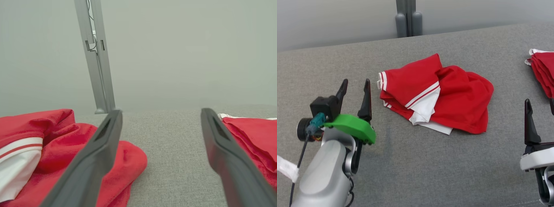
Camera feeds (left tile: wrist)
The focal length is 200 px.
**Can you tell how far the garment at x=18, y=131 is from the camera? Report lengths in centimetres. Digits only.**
26.4

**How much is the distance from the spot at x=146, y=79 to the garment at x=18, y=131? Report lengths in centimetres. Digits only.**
52.1

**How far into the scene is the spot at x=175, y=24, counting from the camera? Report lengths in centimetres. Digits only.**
64.4

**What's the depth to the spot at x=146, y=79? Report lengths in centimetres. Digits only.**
73.4

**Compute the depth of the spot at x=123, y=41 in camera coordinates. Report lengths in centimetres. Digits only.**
67.7

